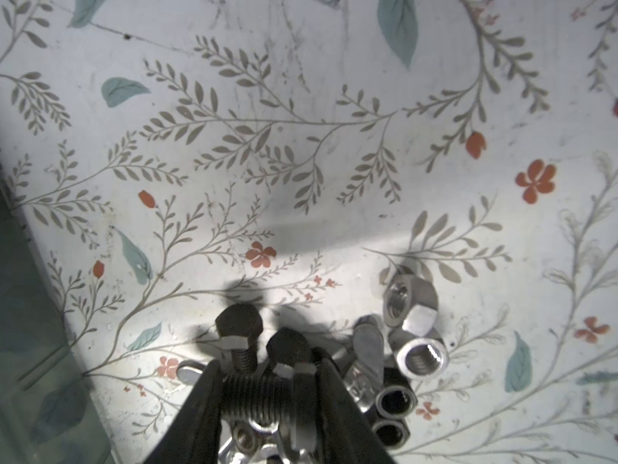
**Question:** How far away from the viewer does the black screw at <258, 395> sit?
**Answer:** 3.4 inches

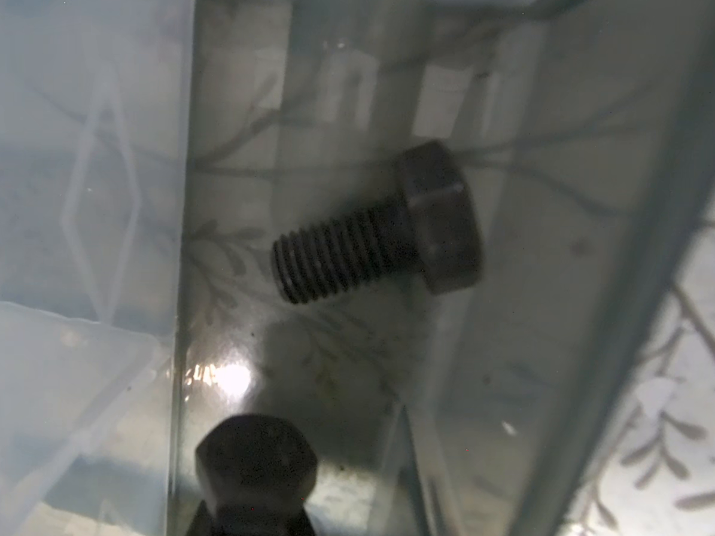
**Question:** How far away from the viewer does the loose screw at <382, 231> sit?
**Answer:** 2.8 inches

